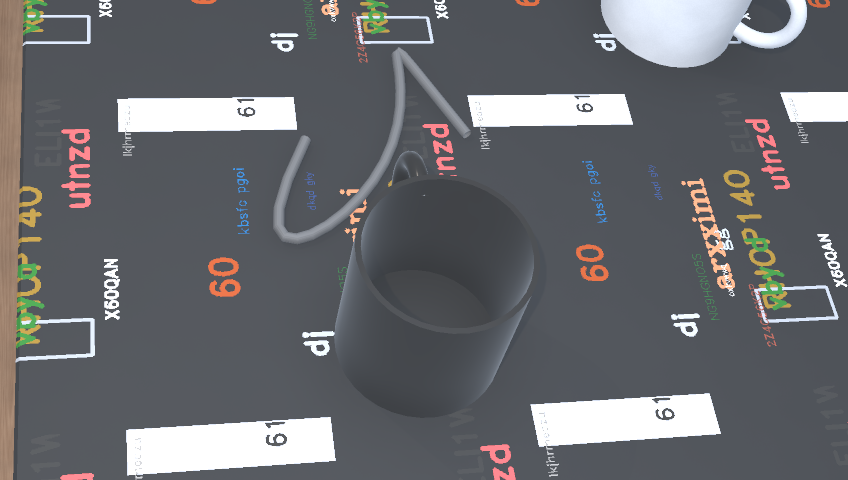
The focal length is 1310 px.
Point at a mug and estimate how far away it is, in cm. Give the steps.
Pixel: (436, 279)
Edge pixels: (378, 404), (480, 183)
Apparent span = √((480 - 378)² + (404 - 183)²) = 243 px
Physical span ≈ 12.8 cm
Distance from the camera = focal length × physical span / apparent span = 1310 × 12.8 / 243 = 69.0 cm
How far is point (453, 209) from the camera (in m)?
0.680
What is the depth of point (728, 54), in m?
0.869
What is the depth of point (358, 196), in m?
0.750
